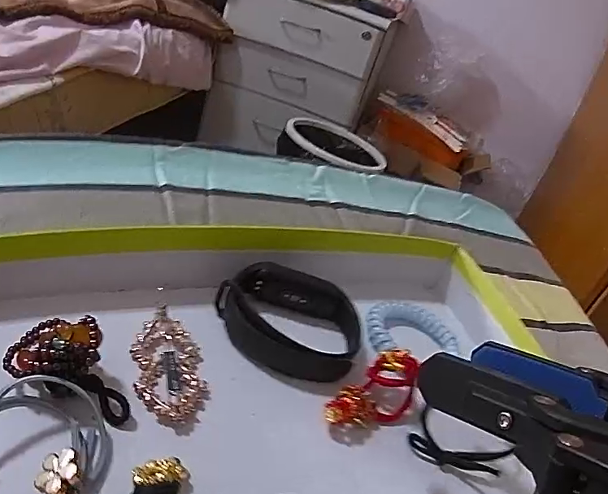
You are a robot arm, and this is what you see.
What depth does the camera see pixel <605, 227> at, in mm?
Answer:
About 954 millimeters.
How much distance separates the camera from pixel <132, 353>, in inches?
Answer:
Depth: 7.2 inches.
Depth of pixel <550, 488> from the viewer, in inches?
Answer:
Looks like 3.8 inches.
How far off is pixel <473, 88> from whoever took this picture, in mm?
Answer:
Approximately 1517 millimeters.
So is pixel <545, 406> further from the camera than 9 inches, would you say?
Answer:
no
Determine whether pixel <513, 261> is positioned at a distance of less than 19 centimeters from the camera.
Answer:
no
